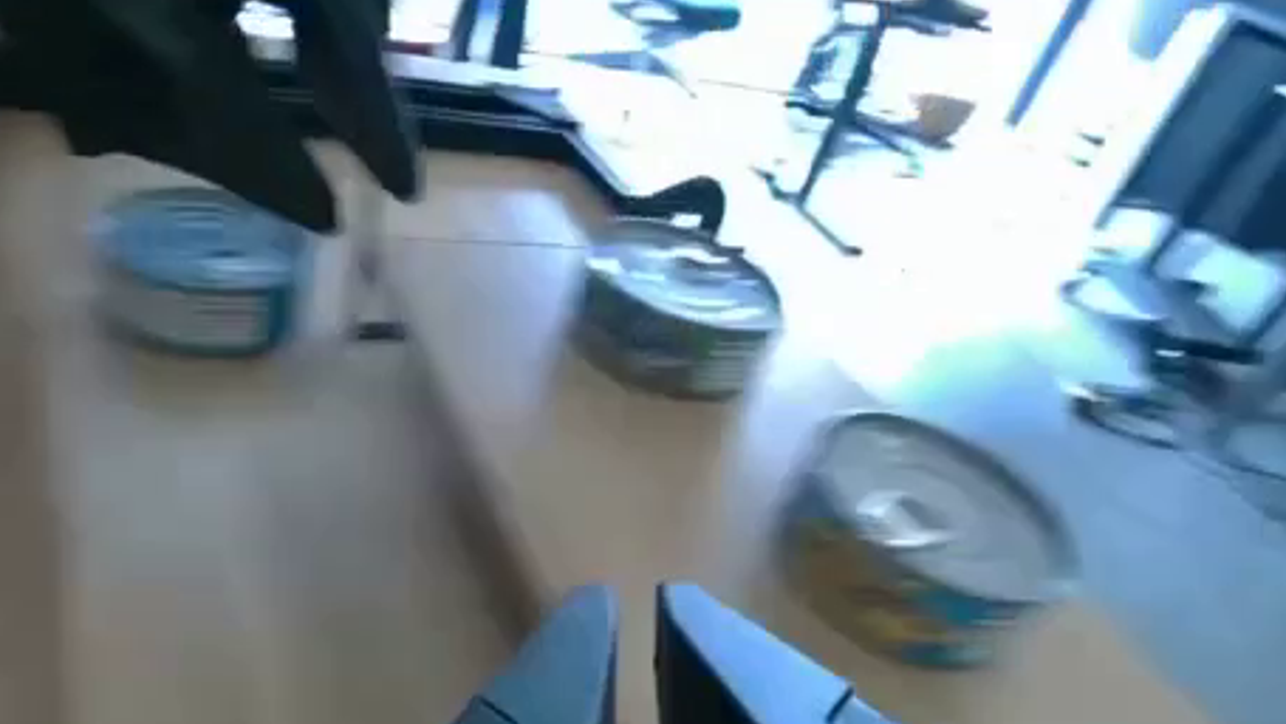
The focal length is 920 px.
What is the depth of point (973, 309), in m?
3.056
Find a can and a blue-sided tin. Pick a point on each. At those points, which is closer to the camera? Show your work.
Can: at (925, 544), depth ≈ 27.0 cm
Blue-sided tin: at (204, 258), depth ≈ 37.0 cm
Compare the depths: 27.0 < 37.0
Answer: can
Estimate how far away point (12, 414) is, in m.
0.317
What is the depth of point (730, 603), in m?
0.279
